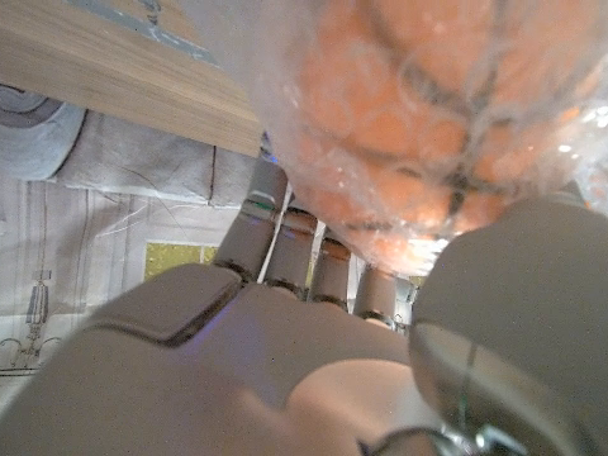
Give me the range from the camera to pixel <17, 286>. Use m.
Around 0.411 meters.

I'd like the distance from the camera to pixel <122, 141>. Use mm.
I'd say 444 millimeters.

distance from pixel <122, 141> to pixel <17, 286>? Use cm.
Roughly 21.6 centimeters in a straight line.

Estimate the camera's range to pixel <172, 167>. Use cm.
Approximately 46.8 centimeters.

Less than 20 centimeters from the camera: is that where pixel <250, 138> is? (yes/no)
no

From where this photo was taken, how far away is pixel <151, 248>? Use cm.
It's 45.5 centimeters away.

